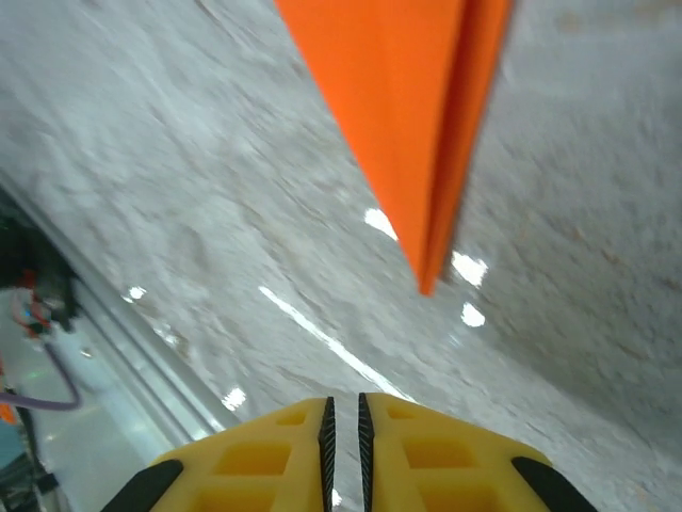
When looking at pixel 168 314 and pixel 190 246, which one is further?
pixel 168 314

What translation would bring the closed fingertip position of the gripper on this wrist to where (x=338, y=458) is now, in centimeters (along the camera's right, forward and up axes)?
(-0.3, 7.0, -4.4)

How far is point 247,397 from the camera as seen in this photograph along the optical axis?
7.83 inches

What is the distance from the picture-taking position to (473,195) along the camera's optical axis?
102 millimetres

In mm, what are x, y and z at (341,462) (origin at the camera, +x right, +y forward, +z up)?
(0, 164, -82)

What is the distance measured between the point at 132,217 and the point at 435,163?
0.622ft

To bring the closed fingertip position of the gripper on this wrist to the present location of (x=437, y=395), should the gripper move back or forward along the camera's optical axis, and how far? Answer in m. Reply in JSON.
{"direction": "forward", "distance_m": 0.031}

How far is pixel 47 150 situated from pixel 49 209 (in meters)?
0.06

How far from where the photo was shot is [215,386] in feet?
0.72

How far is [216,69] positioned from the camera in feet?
0.50

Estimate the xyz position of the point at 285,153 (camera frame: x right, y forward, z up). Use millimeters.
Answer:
(-19, 140, 35)

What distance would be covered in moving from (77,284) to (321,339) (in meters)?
0.28

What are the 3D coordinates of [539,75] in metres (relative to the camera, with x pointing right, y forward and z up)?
(0.041, 0.086, 0.038)

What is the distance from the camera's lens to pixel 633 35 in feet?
0.24

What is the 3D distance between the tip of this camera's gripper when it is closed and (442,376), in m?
0.04

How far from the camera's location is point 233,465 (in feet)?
0.23

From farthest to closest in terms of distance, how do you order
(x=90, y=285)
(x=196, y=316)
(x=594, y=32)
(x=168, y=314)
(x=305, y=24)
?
(x=90, y=285) > (x=168, y=314) > (x=196, y=316) > (x=305, y=24) > (x=594, y=32)

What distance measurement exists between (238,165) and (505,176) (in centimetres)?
10.1

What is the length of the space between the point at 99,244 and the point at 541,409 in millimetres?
278

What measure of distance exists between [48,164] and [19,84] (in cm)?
6.0

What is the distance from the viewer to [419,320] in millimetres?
122

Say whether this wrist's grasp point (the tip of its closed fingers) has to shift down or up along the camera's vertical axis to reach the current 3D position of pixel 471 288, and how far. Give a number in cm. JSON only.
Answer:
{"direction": "up", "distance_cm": 2.7}

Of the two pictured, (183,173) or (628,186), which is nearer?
(628,186)

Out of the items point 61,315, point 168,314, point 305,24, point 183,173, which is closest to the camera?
point 305,24

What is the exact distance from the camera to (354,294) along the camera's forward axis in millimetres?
136

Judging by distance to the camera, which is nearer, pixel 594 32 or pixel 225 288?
pixel 594 32

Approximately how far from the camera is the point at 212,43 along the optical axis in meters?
0.15
